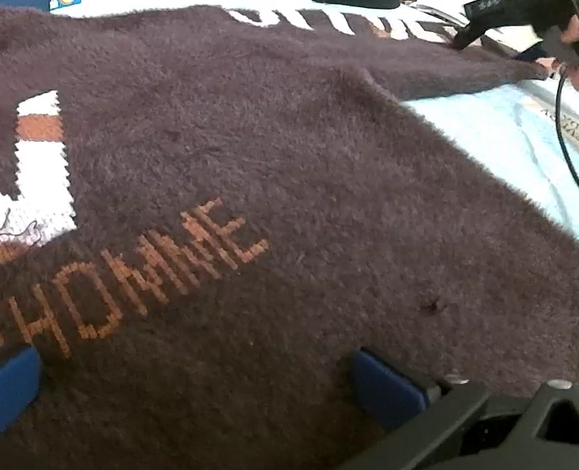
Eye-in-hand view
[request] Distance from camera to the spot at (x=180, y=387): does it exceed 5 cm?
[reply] Yes.
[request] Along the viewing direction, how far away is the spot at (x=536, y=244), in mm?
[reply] Maybe 209 mm.
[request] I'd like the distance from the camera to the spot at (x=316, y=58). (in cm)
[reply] Approximately 30.3 cm.
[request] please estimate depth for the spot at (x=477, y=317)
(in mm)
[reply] About 170 mm.
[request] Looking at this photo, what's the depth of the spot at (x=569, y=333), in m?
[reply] It's about 0.175 m away.
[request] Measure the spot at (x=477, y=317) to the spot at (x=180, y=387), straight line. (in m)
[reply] It's about 0.110 m.
